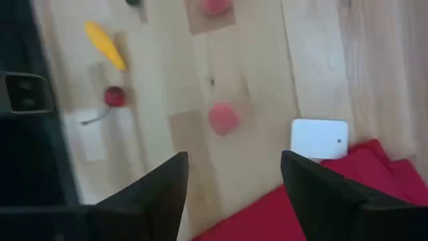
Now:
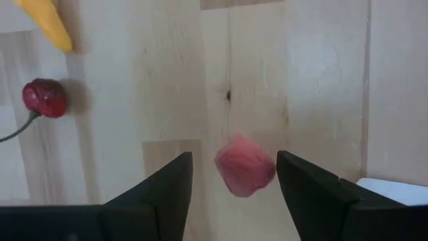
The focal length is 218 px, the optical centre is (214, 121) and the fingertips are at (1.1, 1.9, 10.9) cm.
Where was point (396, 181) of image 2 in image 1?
[319, 119]
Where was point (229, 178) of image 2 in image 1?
[215, 126]
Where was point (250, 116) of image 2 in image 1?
[226, 91]
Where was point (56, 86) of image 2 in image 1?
[119, 90]
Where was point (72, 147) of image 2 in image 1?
[129, 123]
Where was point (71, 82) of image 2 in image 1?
[126, 87]
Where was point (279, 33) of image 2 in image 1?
[236, 43]
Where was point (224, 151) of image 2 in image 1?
[212, 112]
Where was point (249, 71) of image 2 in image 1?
[222, 66]
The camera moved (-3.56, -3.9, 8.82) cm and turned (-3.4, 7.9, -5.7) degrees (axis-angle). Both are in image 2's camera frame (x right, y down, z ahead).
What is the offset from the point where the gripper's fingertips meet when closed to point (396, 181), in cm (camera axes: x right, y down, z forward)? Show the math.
Same point in image 1: (319, 119)
Lens distortion: small
Corrected for the turn = (319, 119) rotated by (3.4, -7.9, 5.7) degrees = (285, 115)
Parallax in x = 285 - 396 = -111 px
Pixels from centre = 285 - 214 = 71 px
Depth = (focal length * move right - pixels from centre * move ahead) / parallax = (218 * (-3.56) - 71 * 8.82) / (-111) = (-776.08 - 626.22) / (-111) = -1402.3 / (-111) = 12.6 cm
Right of the camera ~ 10.7 cm
Down from the camera ~ 3.5 cm
Offset = (right, down, depth) - fingertips = (10.7, 3.5, 12.6) - (1.1, 1.9, 10.9) = (9.6, 1.6, 1.7) cm
Is that point where the fingertips would close? no
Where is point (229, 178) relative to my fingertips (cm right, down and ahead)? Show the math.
Same point in image 1: (215, 126)
Lens distortion: small
Corrected for the turn = (215, 126) rotated by (3.4, -7.9, 5.7) degrees = (185, 112)
Parallax in y = 112 - 178 = -66 px
Pixels from centre = 112 - 121 = -9 px
Depth = (focal length * move down - pixels from centre * move ahead) / parallax = (218 * (-3.9) - (-9) * 8.82) / (-66) = (-850.2 - (-79.38)) / (-66) = -770.82 / (-66) = 11.7 cm
Right of the camera = (x - centre x) * depth / focal length = (229 - 214) * 11.7 / 218 = 0.8 cm
Down from the camera = (y - centre y) * depth / focal length = (178 - 121) * 11.7 / 218 = 3.1 cm
Offset = (right, down, depth) - fingertips = (0.8, 3.1, 11.7) - (1.1, 1.9, 10.9) = (-0.3, 1.2, 0.8) cm
Is that point where the fingertips would close? maybe
